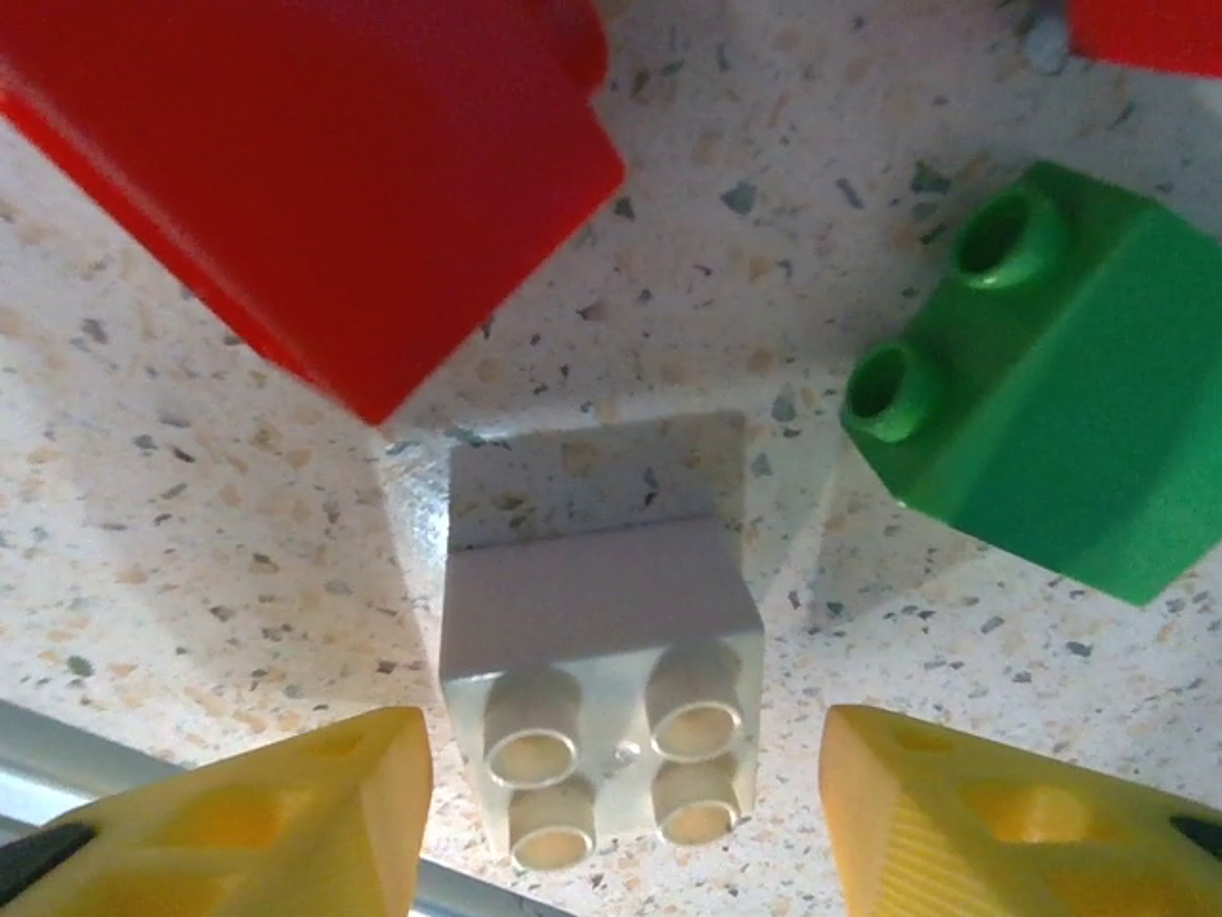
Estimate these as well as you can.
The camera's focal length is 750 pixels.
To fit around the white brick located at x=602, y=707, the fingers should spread 3.1 centimeters.
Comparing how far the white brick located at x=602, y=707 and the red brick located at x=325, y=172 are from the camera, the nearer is the red brick.
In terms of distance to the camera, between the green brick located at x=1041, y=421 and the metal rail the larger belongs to the metal rail.
